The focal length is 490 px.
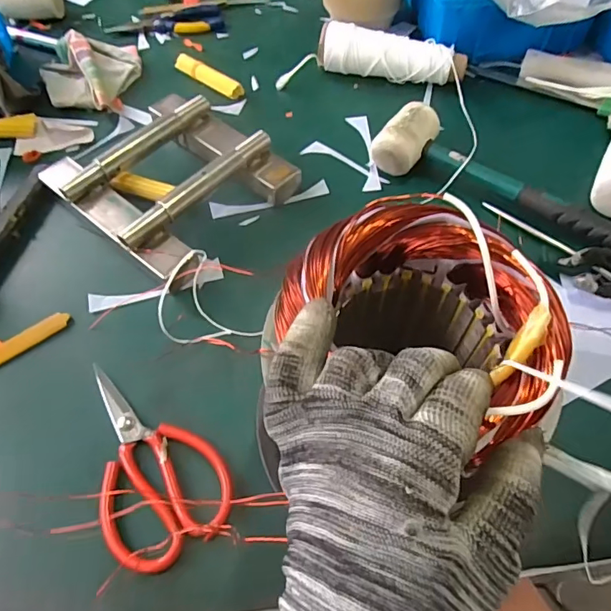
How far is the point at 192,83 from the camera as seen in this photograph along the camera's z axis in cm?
59.6

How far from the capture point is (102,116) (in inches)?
22.55

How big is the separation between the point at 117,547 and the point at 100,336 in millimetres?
169

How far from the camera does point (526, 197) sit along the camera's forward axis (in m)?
0.456

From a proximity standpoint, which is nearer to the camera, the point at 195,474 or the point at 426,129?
the point at 195,474

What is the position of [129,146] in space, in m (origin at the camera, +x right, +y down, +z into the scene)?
(-0.172, -0.156, 0.482)

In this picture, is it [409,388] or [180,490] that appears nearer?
[409,388]

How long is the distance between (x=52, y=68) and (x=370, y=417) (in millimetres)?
644

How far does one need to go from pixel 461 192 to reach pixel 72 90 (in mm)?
465

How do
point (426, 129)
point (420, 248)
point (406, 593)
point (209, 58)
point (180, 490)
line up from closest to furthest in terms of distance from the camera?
point (406, 593) < point (420, 248) < point (180, 490) < point (426, 129) < point (209, 58)

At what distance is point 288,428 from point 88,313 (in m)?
0.305

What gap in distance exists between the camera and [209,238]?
0.472 m

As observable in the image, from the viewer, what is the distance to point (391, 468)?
163mm

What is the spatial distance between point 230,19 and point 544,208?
0.498 metres

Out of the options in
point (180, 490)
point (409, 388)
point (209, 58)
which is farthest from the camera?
point (209, 58)

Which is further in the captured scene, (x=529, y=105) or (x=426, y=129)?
(x=529, y=105)

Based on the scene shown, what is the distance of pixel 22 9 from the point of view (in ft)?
2.172

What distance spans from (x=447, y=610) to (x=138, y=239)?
366mm

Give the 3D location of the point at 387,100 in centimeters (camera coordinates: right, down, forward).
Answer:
(9.5, -23.9, 57.3)

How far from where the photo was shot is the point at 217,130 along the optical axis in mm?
529

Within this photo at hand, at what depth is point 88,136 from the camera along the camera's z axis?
1.827ft

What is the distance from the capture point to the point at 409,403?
0.182 metres

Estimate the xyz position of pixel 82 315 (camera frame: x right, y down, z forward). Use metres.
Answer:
(-0.197, 0.009, 0.435)
